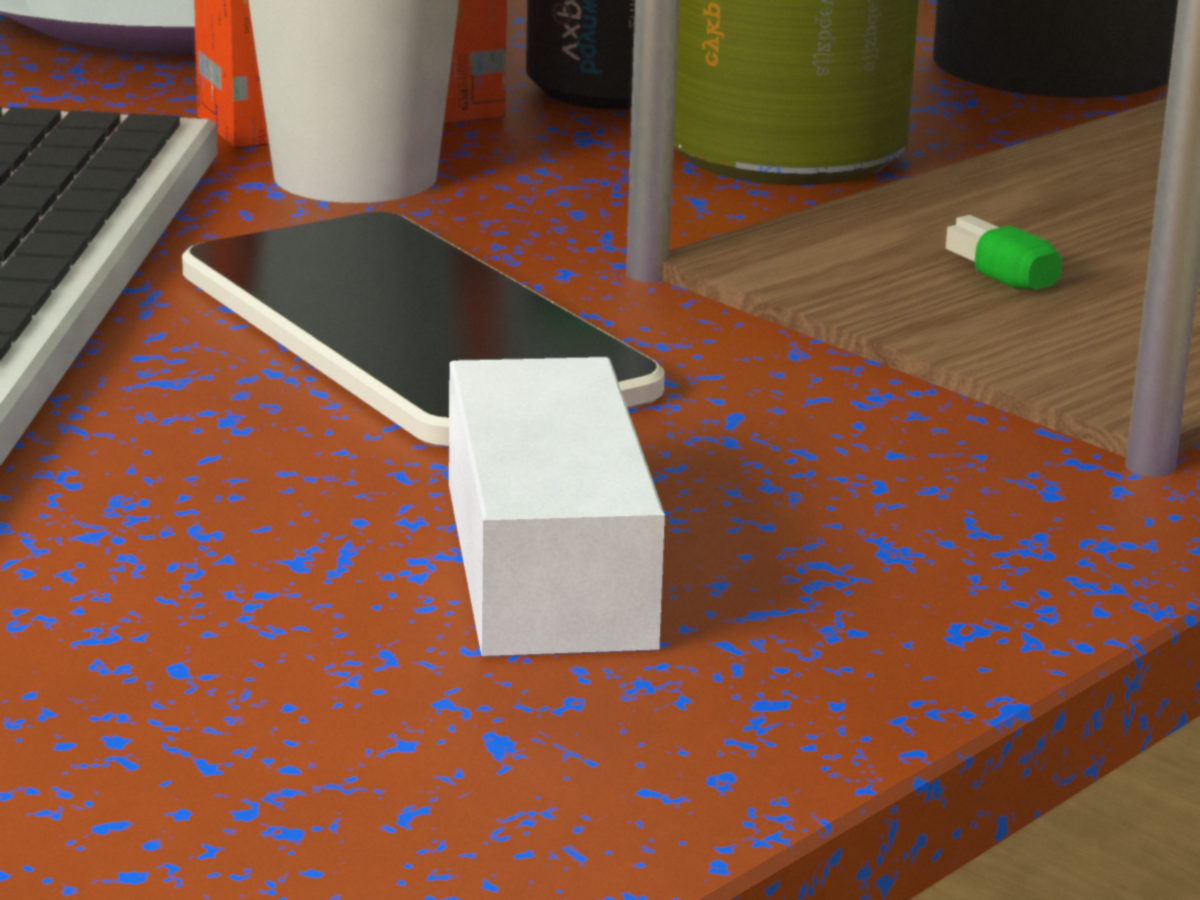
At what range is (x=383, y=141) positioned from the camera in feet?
2.765

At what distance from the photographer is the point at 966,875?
1.945 metres

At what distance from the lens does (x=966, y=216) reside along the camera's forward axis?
2.626 feet

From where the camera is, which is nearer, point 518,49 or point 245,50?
point 245,50

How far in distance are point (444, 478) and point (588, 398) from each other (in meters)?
0.055

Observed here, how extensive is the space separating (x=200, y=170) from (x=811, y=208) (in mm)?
190

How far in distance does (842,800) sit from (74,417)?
25.1 cm

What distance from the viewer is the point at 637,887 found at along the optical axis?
505 millimetres

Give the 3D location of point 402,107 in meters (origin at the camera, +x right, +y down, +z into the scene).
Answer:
(-0.060, -0.104, 0.840)

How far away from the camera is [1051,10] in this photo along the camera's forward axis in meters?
0.964

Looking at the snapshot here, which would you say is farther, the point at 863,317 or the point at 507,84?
the point at 507,84

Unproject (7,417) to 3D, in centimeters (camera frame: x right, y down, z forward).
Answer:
(-14.2, -0.8, 66.5)

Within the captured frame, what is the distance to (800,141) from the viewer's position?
0.866m

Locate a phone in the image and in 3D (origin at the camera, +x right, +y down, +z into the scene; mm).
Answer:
[398,312], at (-54, -37, 744)

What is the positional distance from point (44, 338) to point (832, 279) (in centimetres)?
22.3

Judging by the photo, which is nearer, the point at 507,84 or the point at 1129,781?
the point at 507,84

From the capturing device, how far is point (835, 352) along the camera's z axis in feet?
2.455

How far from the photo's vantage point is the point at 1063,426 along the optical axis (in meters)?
0.701
